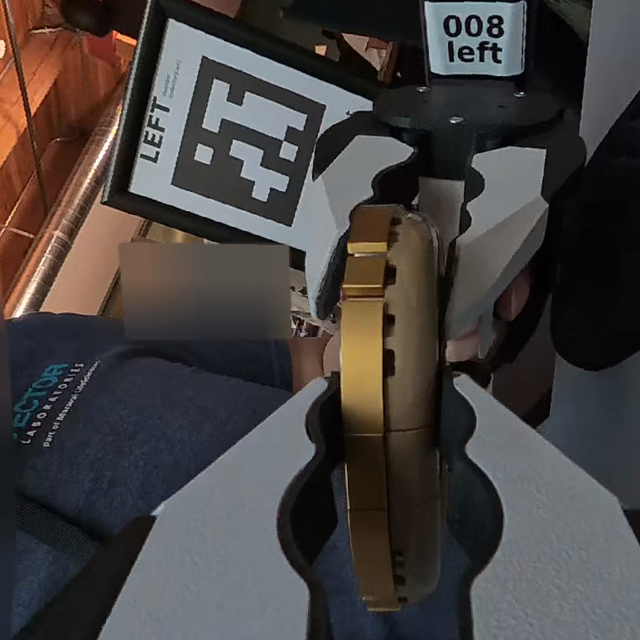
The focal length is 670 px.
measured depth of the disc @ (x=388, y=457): 12.9 cm.
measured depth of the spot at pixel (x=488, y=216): 19.8 cm.
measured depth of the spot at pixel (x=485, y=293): 17.9 cm.
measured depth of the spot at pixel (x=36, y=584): 30.9 cm.
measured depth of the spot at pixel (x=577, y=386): 30.0 cm.
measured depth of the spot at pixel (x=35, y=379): 40.7 cm.
